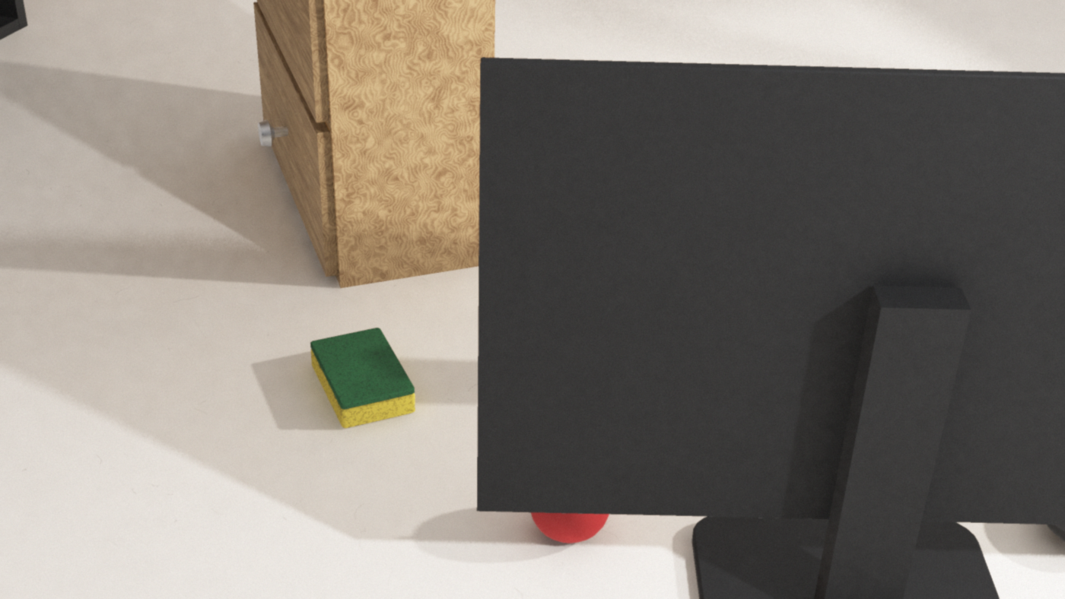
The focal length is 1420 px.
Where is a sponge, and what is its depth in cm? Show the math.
Location: (362, 377)
Opposite edges: (323, 386), (402, 367)
Apparent size = sqrt((402 - 323)**2 + (386 - 367)**2) = 81 px
True size ~ 6.9 cm
Distance from the camera = focal length * true size / apparent size = 1420 * 6.9 / 81 = 121.0 cm
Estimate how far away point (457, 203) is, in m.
1.371
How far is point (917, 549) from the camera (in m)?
1.078
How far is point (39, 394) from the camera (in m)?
1.224
